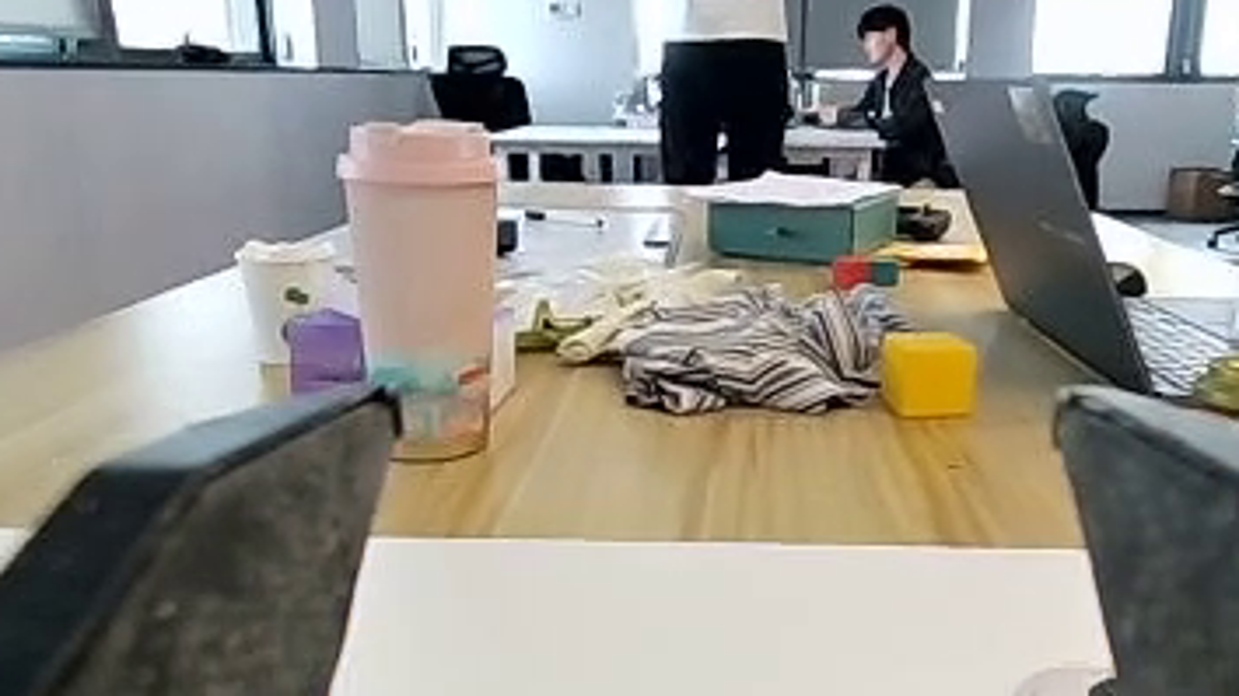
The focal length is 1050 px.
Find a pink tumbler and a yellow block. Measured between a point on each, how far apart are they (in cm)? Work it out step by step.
Pink tumbler: pixel (414, 180), depth ~ 53.5 cm
Yellow block: pixel (929, 372), depth ~ 62.9 cm
Difference across the image ~ 30.0 cm
Depth difference = 62.9 - 53.5 = 9.4 cm
Straight-line distance = sqrt(difference across the image**2 + depth difference**2) = sqrt(30.0**2 + 9.4**2) = 31.4 cm
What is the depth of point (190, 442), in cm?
7.4
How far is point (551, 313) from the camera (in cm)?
78.6
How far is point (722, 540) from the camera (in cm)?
46.2
